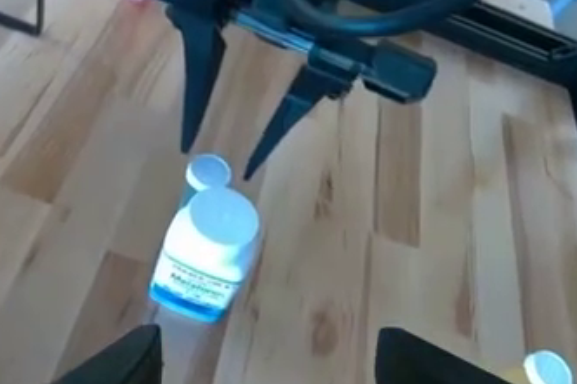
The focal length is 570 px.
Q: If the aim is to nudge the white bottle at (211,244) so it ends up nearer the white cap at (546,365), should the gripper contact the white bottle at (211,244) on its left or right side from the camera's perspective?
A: left
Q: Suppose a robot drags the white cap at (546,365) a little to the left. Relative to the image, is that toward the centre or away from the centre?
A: toward the centre
